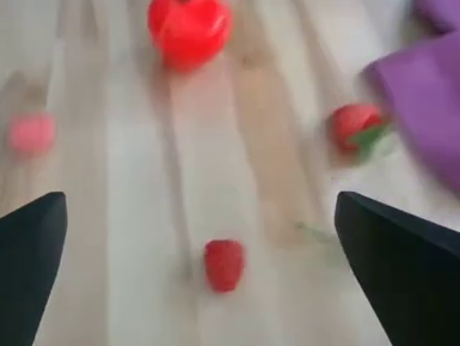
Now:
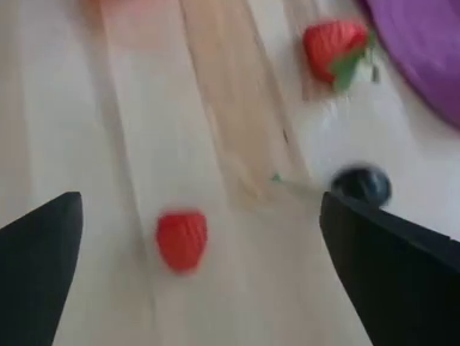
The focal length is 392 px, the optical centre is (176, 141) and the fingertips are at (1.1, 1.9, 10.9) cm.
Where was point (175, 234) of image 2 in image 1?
[219, 258]
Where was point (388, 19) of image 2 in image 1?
[406, 106]
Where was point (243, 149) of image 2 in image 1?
[276, 198]
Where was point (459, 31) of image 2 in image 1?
out of view
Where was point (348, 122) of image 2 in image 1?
[368, 187]
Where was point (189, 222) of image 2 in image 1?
[230, 249]
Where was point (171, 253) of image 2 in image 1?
[214, 273]
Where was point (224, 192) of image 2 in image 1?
[260, 231]
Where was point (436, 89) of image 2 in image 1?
[444, 163]
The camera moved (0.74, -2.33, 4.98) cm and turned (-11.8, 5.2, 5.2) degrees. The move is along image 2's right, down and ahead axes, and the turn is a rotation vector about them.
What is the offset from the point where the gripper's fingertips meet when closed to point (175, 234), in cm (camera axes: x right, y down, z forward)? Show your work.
Same point in image 1: (219, 258)
Lens distortion: small
Corrected for the turn = (219, 258) rotated by (11.8, -5.2, -5.2) degrees = (189, 171)
Disparity in y = 171 - 234 = -63 px
Pixels from centre = 171 - 141 = 30 px
Depth = (focal length * move down - pixels from centre * move ahead) / disparity = (392 * (-2.33) - 30 * 4.98) / (-63) = (-913.36 - 149.4) / (-63) = -1062.76 / (-63) = 16.9 cm
Right of the camera = (x - centre x) * depth / focal length = (175 - 176) * 16.9 / 392 = 0.0 cm
Down from the camera = (y - centre y) * depth / focal length = (234 - 141) * 16.9 / 392 = 4.0 cm
From the fingertips = (right, down, depth) - fingertips = (0.0, 4.0, 16.9) - (1.1, 1.9, 10.9) = (-1.1, 2.1, 6.0) cm
Is that point where the fingertips would close? no
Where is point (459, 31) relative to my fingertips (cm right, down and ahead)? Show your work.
Same point in image 1: out of view, so can't triangulate
Depth by eye ≈ 22.2 cm
Right of the camera ≈ 16.3 cm
Down from the camera ≈ -6.3 cm
From the fingertips = (right, down, depth) - fingertips = (16.3, -6.3, 22.2) - (1.1, 1.9, 10.9) = (15.2, -8.2, 11.3) cm
Is that point where the fingertips would close? no
